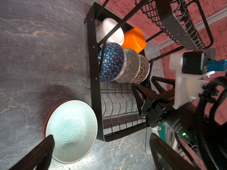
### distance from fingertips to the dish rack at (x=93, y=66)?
Approx. 22.1 centimetres

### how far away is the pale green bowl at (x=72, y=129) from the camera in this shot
Approx. 24.0 centimetres

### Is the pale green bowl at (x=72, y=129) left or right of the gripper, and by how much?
Left: 7.2 centimetres

